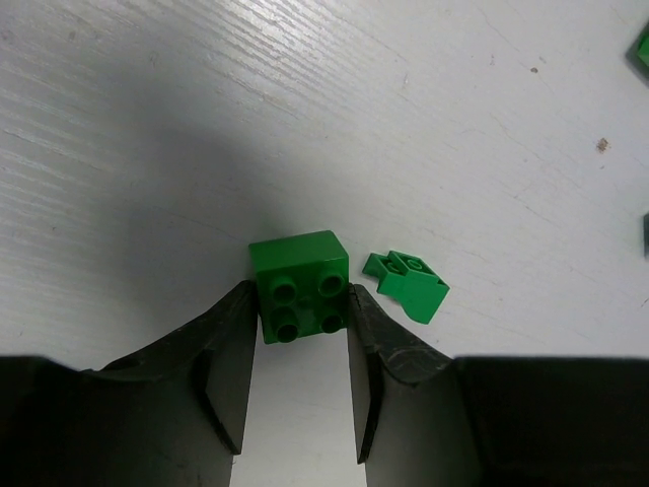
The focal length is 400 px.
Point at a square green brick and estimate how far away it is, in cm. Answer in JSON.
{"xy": [300, 269], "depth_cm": 13.1}
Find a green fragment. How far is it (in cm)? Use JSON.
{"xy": [407, 279], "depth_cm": 15.2}
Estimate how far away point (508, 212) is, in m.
0.172
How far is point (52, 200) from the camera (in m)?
0.117
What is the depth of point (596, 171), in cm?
17.7
